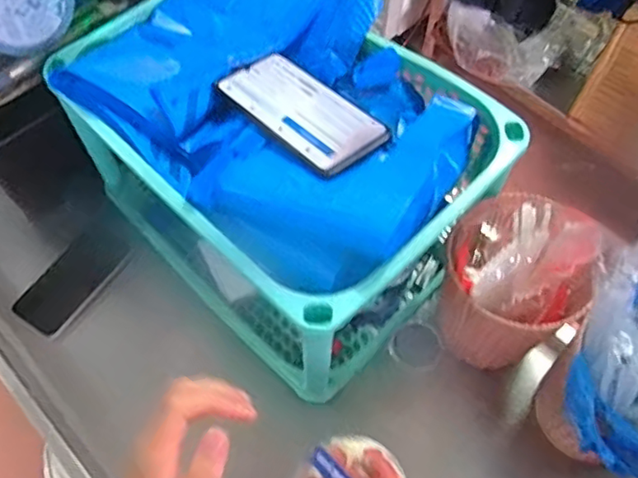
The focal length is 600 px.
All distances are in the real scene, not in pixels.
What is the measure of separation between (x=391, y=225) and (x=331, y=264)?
57mm

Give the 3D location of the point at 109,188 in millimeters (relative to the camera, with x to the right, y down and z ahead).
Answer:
(-258, -62, 734)

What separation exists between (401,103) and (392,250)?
0.18 meters

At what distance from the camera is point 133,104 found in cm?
54.3

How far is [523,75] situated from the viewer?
1651mm

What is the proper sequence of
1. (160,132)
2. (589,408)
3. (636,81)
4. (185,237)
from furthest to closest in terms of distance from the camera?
1. (636,81)
2. (185,237)
3. (160,132)
4. (589,408)

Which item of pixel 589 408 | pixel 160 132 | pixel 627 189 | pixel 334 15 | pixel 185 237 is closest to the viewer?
pixel 589 408

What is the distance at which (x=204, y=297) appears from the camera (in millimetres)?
720

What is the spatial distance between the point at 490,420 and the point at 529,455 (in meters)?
0.05

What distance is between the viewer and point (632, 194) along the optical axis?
155.7 centimetres

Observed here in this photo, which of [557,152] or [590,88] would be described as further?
[557,152]

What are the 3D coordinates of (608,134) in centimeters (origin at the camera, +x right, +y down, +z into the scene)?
(75.6, -27.2, 155.4)

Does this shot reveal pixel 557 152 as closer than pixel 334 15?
No

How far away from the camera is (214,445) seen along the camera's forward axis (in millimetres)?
376

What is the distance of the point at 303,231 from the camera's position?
484 millimetres

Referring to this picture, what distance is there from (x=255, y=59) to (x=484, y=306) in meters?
0.32

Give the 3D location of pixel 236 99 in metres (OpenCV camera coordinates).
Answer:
(-0.075, -0.127, 0.542)

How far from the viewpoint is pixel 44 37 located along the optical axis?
582 mm

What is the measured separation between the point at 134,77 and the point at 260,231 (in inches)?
8.22

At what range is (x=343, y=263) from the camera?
1.552 feet

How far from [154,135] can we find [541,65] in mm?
1361

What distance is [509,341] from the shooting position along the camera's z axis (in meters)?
0.66
